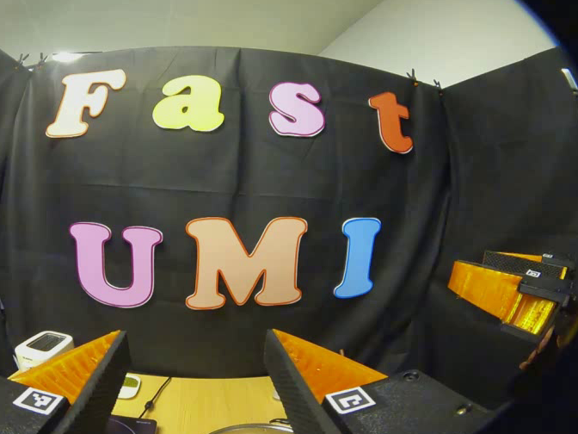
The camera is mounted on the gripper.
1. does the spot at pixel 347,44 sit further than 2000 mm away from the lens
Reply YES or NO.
NO
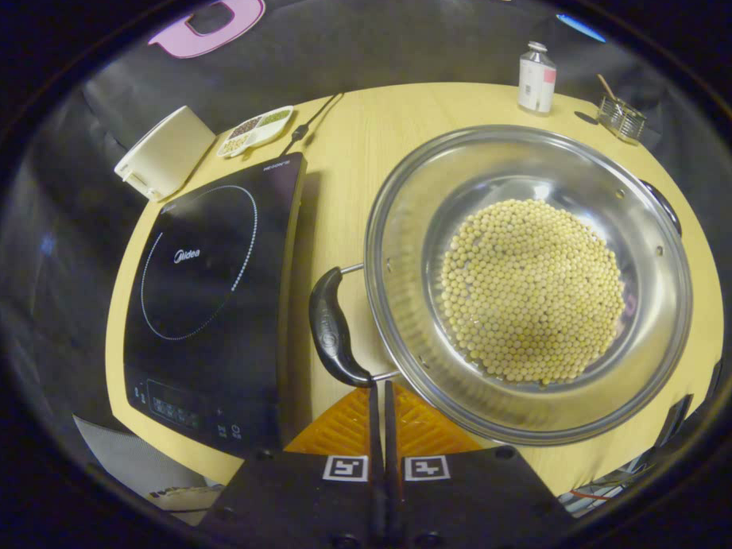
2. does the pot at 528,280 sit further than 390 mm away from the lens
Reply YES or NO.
NO
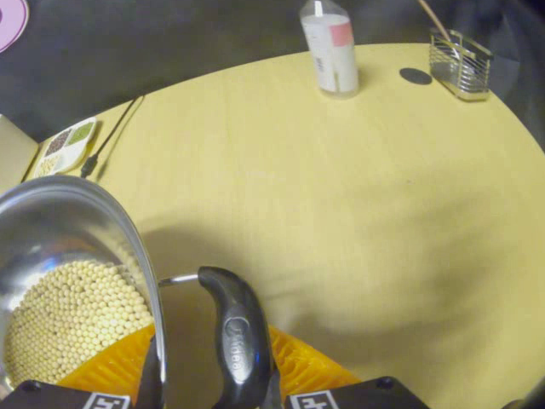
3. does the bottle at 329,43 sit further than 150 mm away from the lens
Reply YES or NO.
YES
